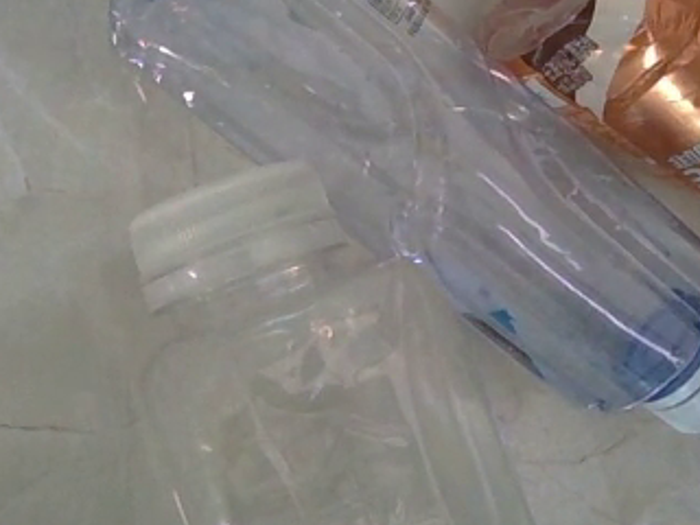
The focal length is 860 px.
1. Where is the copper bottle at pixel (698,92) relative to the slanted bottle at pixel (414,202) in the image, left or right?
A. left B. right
B. right
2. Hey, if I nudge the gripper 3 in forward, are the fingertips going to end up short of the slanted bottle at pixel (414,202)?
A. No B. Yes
B. Yes
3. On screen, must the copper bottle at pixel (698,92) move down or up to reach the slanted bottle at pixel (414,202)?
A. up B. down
B. down
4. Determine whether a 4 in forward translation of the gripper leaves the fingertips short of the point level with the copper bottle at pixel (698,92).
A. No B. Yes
B. Yes
